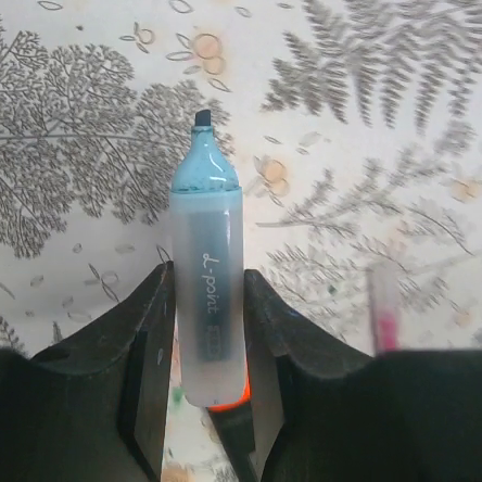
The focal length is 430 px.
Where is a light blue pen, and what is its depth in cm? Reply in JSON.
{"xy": [205, 189], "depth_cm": 13.0}
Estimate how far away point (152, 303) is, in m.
0.105
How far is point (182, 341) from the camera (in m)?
0.150
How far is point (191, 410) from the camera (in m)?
0.210
